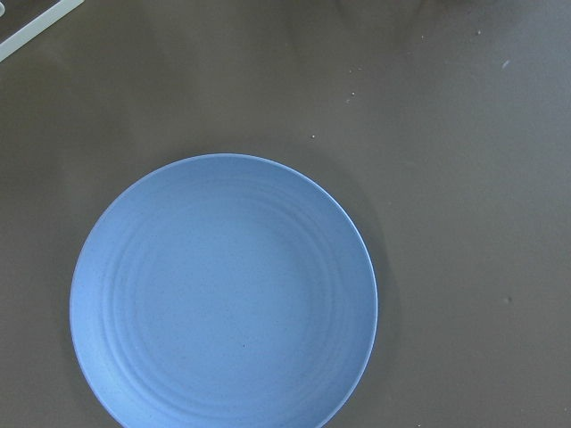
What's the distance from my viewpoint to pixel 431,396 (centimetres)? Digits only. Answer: 32.8
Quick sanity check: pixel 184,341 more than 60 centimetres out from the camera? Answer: no
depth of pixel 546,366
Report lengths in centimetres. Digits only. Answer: 33.2
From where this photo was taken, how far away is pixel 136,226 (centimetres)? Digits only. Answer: 32.2
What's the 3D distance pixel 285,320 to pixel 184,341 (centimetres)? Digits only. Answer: 8.0
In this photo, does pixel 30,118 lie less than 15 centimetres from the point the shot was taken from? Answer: no
